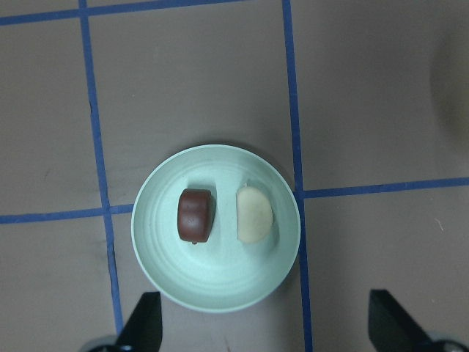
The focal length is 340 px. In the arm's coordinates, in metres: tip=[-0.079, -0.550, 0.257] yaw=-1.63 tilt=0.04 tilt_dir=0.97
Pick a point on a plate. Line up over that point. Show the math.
Plate: pixel (223, 274)
Spot straight below the gripper: (253, 209)
Gap right in the picture: about -0.038 m
Gap up in the picture: about -0.088 m
Picture right, in the arm's axes = (cos(yaw), sin(yaw)) = (cos(-1.63), sin(-1.63)) = (-0.059, -0.998)
Picture up, in the arm's axes = (-sin(yaw), cos(yaw)) = (0.998, -0.059)
Move = gap right * picture right + gap up * picture up = -0.038 * (-0.059, -0.998) + (-0.088) * (0.998, -0.059) = (-0.086, 0.043) m
Target = tip + move = (-0.079, -0.550) + (-0.086, 0.043) = (-0.165, -0.507) m
Distance to move = sqrt((-0.086)^2 + 0.043^2) = 0.096 m
Lined up to begin with (within 0.02 m)? 0.096 >= 0.02, so no
